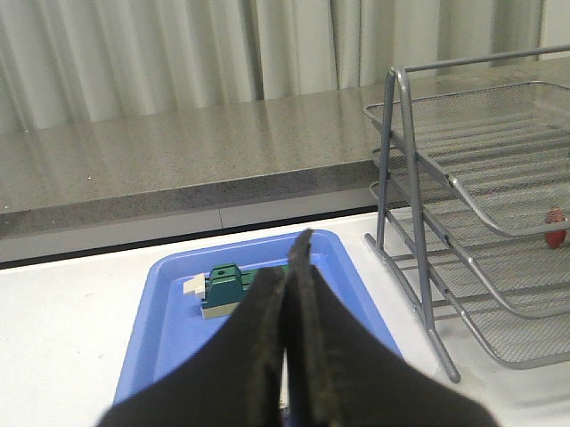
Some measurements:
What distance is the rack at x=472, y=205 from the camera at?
around 343 mm
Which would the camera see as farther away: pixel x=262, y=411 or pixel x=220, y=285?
pixel x=220, y=285
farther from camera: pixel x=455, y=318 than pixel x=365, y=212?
nope
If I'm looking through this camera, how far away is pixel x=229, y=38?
around 1116 mm
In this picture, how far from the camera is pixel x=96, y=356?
around 488 mm
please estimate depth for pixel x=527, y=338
around 424 mm
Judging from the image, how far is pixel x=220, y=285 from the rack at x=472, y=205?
around 287 mm
